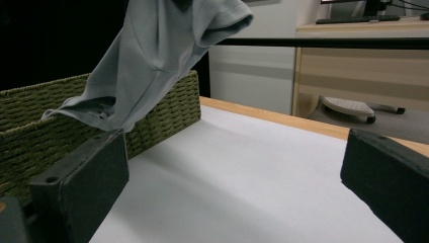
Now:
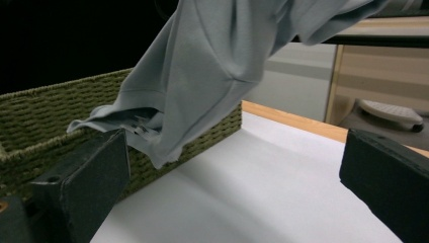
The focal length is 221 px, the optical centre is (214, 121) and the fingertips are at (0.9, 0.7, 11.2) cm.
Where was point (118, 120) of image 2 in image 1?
[87, 108]
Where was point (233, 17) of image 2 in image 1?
[157, 31]
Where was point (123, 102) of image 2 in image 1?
[90, 93]
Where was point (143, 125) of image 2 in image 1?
[106, 110]
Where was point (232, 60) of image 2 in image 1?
[157, 58]
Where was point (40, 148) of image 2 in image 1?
[19, 130]
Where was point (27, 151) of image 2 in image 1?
[8, 133]
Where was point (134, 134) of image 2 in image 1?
[99, 118]
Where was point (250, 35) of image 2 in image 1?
[167, 42]
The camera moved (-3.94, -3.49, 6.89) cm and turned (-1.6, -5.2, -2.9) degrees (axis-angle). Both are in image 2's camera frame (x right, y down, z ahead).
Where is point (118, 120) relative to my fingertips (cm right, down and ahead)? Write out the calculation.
In image 1: (87, 108)
Lens distortion: small
Corrected for the turn = (87, 108) rotated by (1.6, 5.2, 2.9) degrees = (113, 97)
Shift in y = 97 - 120 = -23 px
Pixels from centre = 97 - 121 = -24 px
Depth = (focal length * move down - pixels from centre * move ahead) / shift = (221 * (-3.49) - (-24) * 6.89) / (-23) = (-771.29 - (-165.36)) / (-23) = -605.93 / (-23) = 26.3 cm
Right of the camera = (x - centre x) * depth / focal length = (118 - 214) * 26.3 / 221 = -11.4 cm
Down from the camera = (y - centre y) * depth / focal length = (120 - 121) * 26.3 / 221 = -0.1 cm
Offset = (right, down, depth) - fingertips = (-11.4, -0.1, 26.3) - (0.9, 0.7, 11.2) = (-12.3, -0.8, 15.1) cm
Is that point where the fingertips would close? no
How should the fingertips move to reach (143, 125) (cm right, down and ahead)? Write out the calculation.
In image 1: (106, 110)
Lens distortion: small
Corrected for the turn = (106, 110) rotated by (1.6, 5.2, 2.9) degrees = (130, 100)
Shift in y = 100 - 125 = -25 px
Pixels from centre = 100 - 121 = -21 px
Depth = (focal length * move down - pixels from centre * move ahead) / shift = (221 * (-3.49) - (-21) * 6.89) / (-25) = (-771.29 - (-144.69)) / (-25) = -626.6 / (-25) = 25.1 cm
Right of the camera = (x - centre x) * depth / focal length = (143 - 214) * 25.1 / 221 = -8.1 cm
Down from the camera = (y - centre y) * depth / focal length = (125 - 121) * 25.1 / 221 = 0.5 cm
Offset = (right, down, depth) - fingertips = (-8.1, 0.5, 25.1) - (0.9, 0.7, 11.2) = (-9.0, -0.2, 13.9) cm
Is that point where the fingertips would close? no
